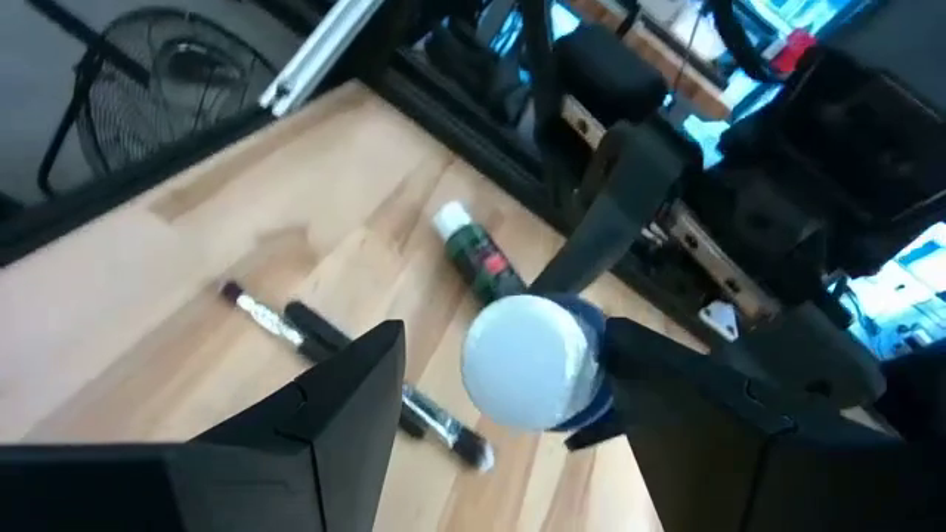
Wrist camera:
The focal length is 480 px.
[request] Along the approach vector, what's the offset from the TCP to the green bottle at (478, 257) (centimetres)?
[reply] About 22.4 centimetres along the axis.
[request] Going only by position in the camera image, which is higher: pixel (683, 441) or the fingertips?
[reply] The fingertips are higher in the camera image.
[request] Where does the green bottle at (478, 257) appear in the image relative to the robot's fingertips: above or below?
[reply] The green bottle at (478, 257) appears above the robot's fingertips in the image.
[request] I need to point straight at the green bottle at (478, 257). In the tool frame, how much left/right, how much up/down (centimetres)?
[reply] The in-plane displacement from the gripper axis to the green bottle at (478, 257) amounts to 0.7 centimetres left and 6.0 centimetres down.
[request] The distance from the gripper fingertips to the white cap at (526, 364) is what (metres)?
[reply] The fingertips are 0.013 metres from the white cap at (526, 364).
